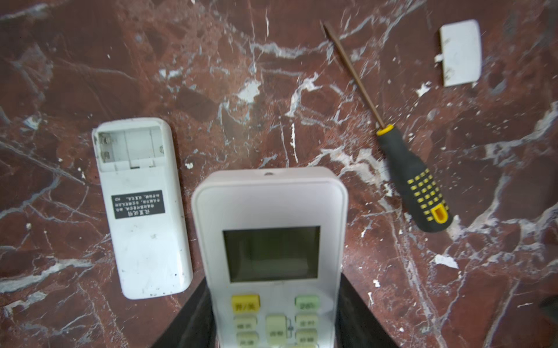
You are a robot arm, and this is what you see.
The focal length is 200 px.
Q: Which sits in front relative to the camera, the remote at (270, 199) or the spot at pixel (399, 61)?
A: The remote at (270, 199).
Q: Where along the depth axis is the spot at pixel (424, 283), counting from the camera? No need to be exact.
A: 8 inches.
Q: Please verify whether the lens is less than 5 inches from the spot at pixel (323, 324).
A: Yes.
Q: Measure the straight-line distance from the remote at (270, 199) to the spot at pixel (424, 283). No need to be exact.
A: 9 inches.
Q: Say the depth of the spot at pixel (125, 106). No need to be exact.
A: 6 inches.
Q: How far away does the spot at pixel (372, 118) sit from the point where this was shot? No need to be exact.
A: 7 inches.
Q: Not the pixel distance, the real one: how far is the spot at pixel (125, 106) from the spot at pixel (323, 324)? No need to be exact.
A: 8 inches.
